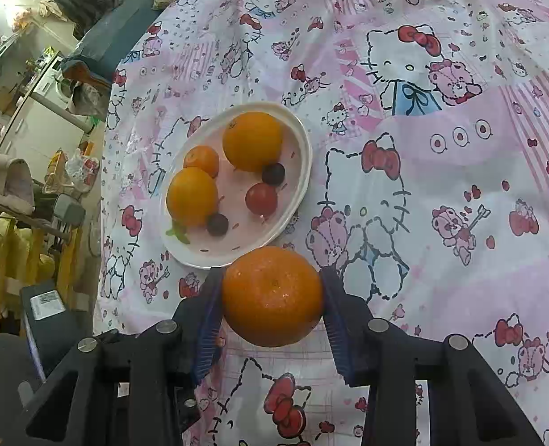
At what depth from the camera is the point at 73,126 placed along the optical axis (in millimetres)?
2047

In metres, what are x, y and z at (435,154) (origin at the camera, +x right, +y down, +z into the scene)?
(0.134, -0.055, 0.195)

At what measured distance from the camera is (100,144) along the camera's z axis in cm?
189.1

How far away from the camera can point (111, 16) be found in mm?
438

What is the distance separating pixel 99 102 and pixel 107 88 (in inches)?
12.32

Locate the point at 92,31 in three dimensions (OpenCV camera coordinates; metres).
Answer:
(-0.413, -0.422, 0.405)

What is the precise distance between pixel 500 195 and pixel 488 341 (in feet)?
0.363

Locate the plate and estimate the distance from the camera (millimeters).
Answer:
(306,158), 243 millimeters

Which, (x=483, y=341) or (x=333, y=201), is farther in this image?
(x=333, y=201)

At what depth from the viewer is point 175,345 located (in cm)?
7.3

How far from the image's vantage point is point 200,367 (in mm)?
70

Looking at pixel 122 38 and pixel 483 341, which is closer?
pixel 483 341

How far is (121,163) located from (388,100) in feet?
1.333

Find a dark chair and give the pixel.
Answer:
(2, 376)

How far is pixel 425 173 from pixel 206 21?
1.757ft

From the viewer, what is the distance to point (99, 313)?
0.321m

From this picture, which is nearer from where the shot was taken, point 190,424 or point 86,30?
point 190,424

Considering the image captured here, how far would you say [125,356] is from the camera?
0.220 feet

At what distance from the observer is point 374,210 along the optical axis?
0.200 meters
